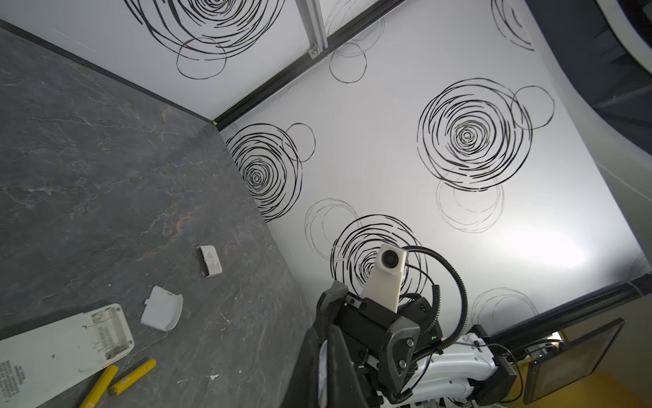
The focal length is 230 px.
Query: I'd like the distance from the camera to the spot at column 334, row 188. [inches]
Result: approx. 30.0 inches
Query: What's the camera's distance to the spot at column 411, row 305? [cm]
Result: approx. 35.1 centimeters
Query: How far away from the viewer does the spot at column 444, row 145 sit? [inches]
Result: approx. 27.8 inches
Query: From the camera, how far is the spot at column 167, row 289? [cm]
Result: approx. 33.1 centimeters
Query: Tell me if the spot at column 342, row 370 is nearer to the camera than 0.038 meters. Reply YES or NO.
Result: NO
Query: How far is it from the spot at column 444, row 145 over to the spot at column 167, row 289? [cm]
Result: approx. 76.7 centimeters
